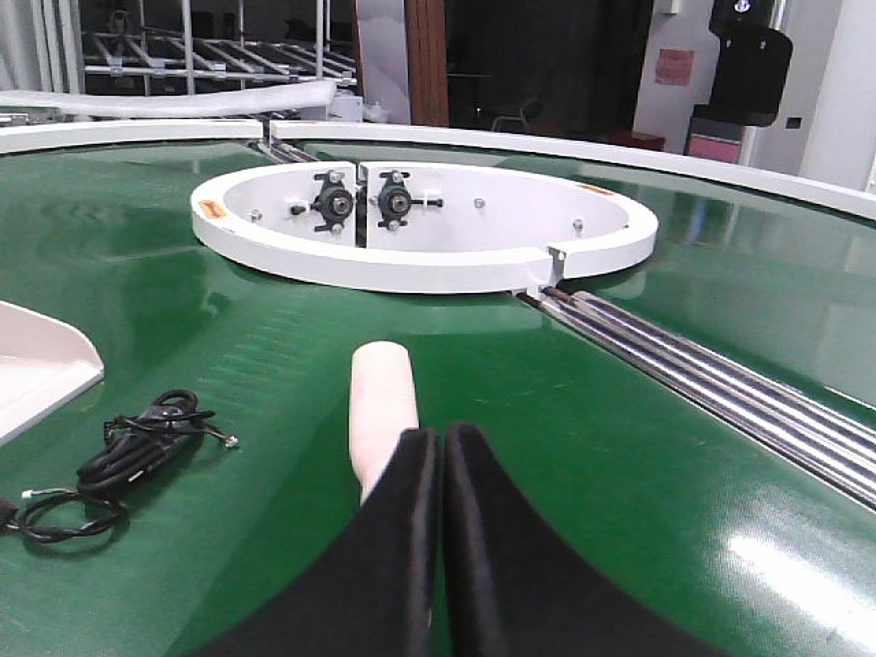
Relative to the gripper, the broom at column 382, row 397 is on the left.
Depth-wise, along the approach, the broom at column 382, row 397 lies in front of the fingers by 24.9 cm.
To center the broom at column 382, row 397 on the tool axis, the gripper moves 2.9 cm to the left and 11.9 cm down.
